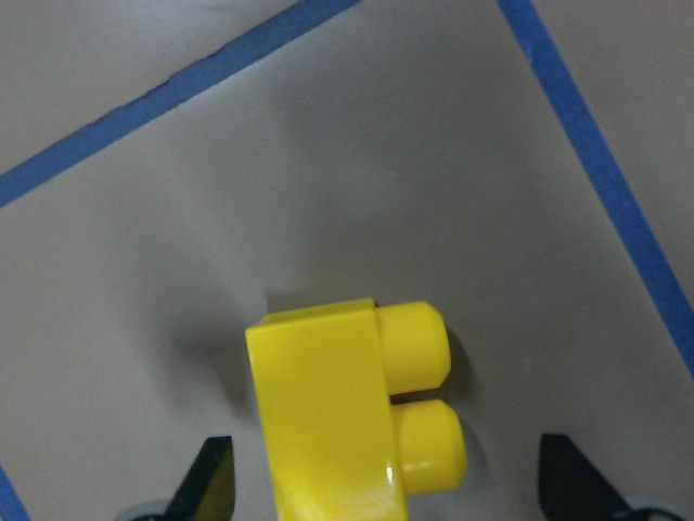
Compute the depth of the point at column 170, row 411 in camera coordinates. Measure in mm. Number only.
177
Which object lies further away from the lens, the point at column 291, row 185 or the point at column 338, row 370?
point at column 291, row 185
Estimate the camera's range to the point at column 671, row 161. Measure in mm. Number only.
166
Find the distance between the point at column 517, row 339 and the camera. Measure in mm. Number only.
171
distance from the point at column 338, row 370 to the point at column 671, row 161? Measure in mm. Number only.
129
How far back from the lens is the point at column 219, row 418? Measure in mm. Number only.
177
Quick one: depth of the point at column 14, row 357? Measure in mm. Number only.
178
how far apart the point at column 517, row 339 and the point at column 14, row 357
Measure in mm. Number only.
177
